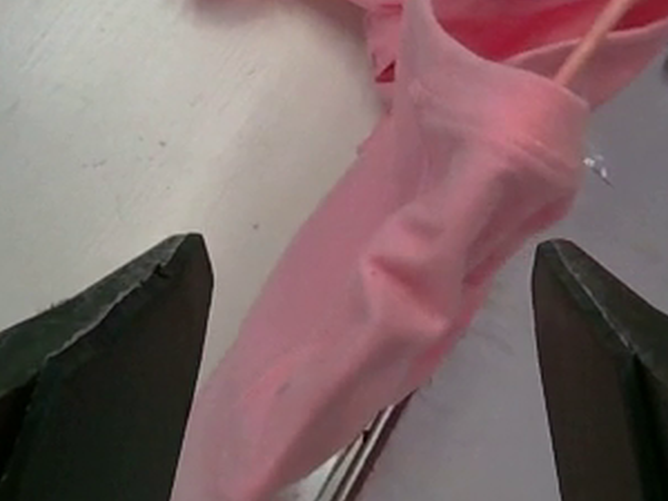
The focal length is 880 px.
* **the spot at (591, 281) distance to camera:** 11.8 cm
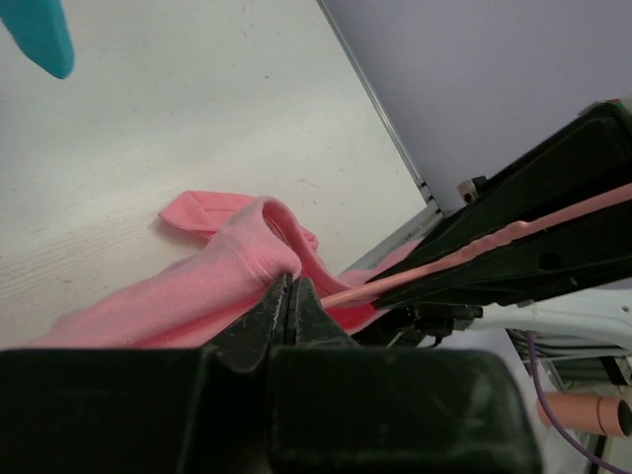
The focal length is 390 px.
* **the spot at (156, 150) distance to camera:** 44.4 cm
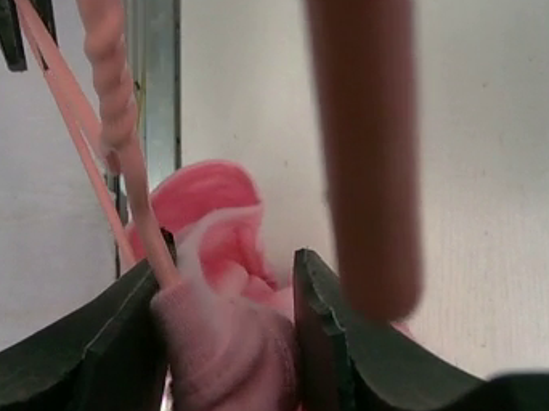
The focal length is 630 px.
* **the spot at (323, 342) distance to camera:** 9.3 cm
